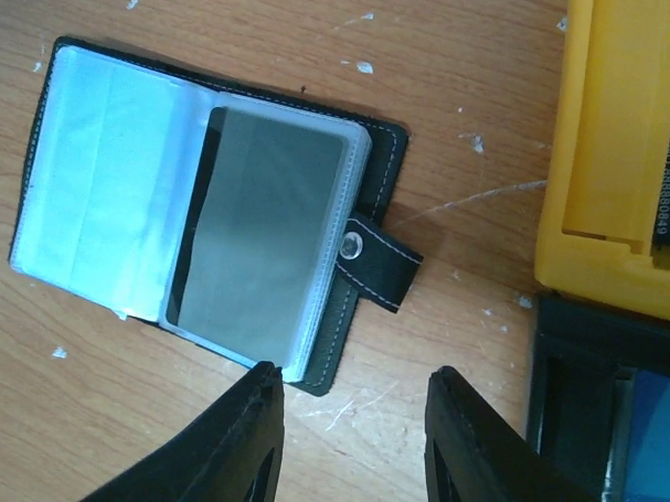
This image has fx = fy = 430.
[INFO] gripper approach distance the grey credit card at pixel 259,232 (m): 0.07
